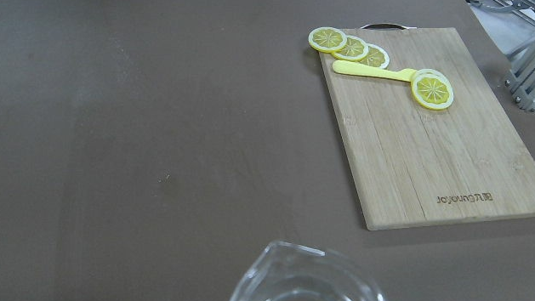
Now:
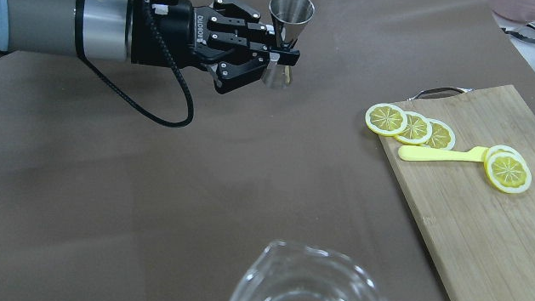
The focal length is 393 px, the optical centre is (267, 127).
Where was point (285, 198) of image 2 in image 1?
[219, 93]
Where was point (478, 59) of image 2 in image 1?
[429, 8]
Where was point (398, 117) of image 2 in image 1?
[339, 38]
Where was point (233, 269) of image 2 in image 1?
[157, 141]
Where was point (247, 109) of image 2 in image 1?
[200, 21]
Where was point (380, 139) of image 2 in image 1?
[320, 57]
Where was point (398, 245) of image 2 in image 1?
[317, 140]
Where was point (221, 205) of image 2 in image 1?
[158, 91]
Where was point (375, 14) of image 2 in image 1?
out of view
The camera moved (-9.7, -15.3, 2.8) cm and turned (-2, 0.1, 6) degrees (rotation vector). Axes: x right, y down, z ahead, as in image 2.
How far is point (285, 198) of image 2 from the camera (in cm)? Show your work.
Match in image 1: (219, 93)
Lens distortion: small
With the camera's turn undone = (219, 93) rotated by (2, -0.1, -6) degrees = (214, 84)
Disparity in y = 84 - 198 = -114 px
Pixels from centre = 84 - 127 = -43 px
Depth = (focal length · move down - pixels from centre · move ahead) / disparity = (393 · (-15.3) - (-43) · 2.8) / (-114) = (-6012.9 - (-120.4)) / (-114) = -5892.5 / (-114) = 51.7 cm
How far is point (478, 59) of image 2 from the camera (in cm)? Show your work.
Match in image 1: (429, 8)
Lens distortion: small
With the camera's turn undone = (429, 8) rotated by (2, -0.1, -6) degrees = (416, -24)
Disparity in y = -24 - 59 = -83 px
Pixels from centre = -24 - 127 = -151 px
Depth = (focal length · move down - pixels from centre · move ahead) / disparity = (393 · (-15.3) - (-151) · 2.8) / (-83) = (-6012.9 - (-422.8)) / (-83) = -5590.1 / (-83) = 67.4 cm
